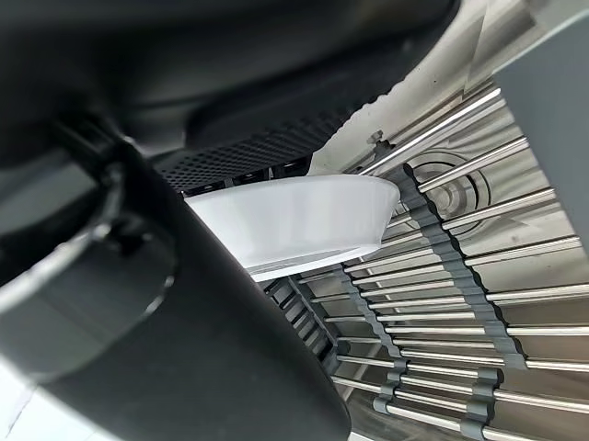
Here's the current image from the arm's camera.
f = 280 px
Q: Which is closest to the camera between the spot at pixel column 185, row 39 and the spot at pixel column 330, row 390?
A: The spot at pixel column 185, row 39.
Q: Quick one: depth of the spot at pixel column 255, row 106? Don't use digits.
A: Two inches.
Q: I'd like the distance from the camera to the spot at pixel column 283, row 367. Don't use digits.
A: Three inches.
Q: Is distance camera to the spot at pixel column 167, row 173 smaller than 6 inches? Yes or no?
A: Yes.
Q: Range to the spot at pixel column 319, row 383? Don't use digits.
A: Three inches.
